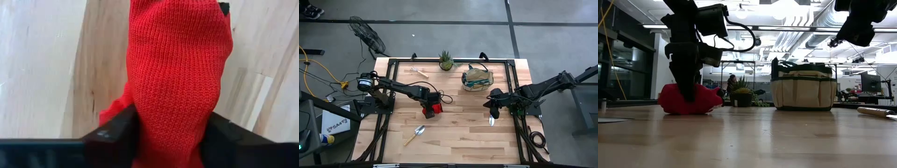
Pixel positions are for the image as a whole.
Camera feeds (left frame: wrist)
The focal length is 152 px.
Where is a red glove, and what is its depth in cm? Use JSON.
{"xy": [180, 70], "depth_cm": 6.6}
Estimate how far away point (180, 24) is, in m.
0.063
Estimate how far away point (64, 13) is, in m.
0.106
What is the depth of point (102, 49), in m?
0.115
